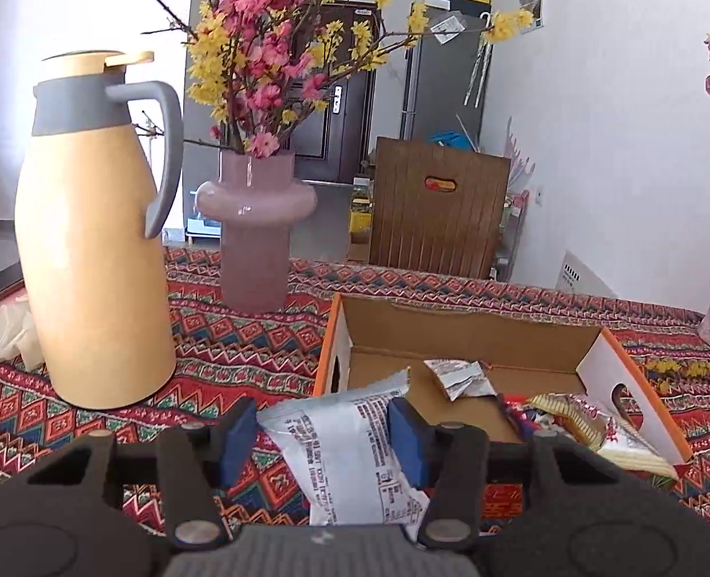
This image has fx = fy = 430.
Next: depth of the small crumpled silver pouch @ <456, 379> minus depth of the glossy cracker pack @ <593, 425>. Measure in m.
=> 0.129 metres.
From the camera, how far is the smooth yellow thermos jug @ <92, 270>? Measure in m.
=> 0.290 metres.
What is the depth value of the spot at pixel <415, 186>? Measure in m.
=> 1.200 metres.
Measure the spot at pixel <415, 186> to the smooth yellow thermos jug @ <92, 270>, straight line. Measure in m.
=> 1.024 metres.
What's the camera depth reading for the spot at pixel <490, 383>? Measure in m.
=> 0.449 metres.
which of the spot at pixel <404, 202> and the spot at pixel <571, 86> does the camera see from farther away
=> The spot at pixel <571, 86>.
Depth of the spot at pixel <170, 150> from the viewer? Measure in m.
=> 0.280 metres.
